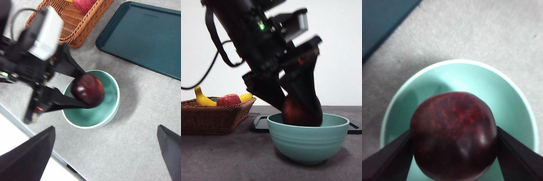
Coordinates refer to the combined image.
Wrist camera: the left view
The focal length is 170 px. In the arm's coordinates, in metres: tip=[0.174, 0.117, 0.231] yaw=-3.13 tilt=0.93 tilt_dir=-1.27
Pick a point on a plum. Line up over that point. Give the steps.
Plum: at (89, 89)
Spot straight below the gripper: (148, 162)
Offset right in the image ≈ -0.074 m
Offset up in the image ≈ 0.106 m
Image right, in the arm's axes = (cos(yaw), sin(yaw)) = (cos(-3.13), sin(-3.13)) = (-1.000, -0.012)
Image up, in the arm's axes = (-sin(yaw), cos(yaw)) = (0.012, -1.000)
Move = offset right × image right + offset up × image up = -0.074 × (-1.000, -0.012) + 0.106 × (0.012, -1.000) = (0.075, -0.105) m
New position = tip + move = (0.174, 0.117) + (0.075, -0.105) = (0.249, 0.012) m
Length of the move = √(0.075² + (-0.105)²) = 0.129 m
Lined up to begin with (within 0.02 m)? 0.129 ≥ 0.02, so no
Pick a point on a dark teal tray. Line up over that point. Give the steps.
Dark teal tray: at (163, 37)
Spot straight below the gripper: (148, 162)
Offset right in the image ≈ 0.064 m
Offset up in the image ≈ 0.257 m
Image right, in the arm's axes = (cos(yaw), sin(yaw)) = (cos(-3.13), sin(-3.13)) = (-1.000, -0.012)
Image up, in the arm's axes = (-sin(yaw), cos(yaw)) = (0.012, -1.000)
Move = offset right × image right + offset up × image up = 0.064 × (-1.000, -0.012) + 0.257 × (0.012, -1.000) = (-0.061, -0.258) m
New position = tip + move = (0.174, 0.117) + (-0.061, -0.258) = (0.113, -0.141) m
Length of the move = √((-0.061)² + (-0.258)²) = 0.265 m
Lined up to begin with (within 0.02 m)? 0.265 ≥ 0.02, so no
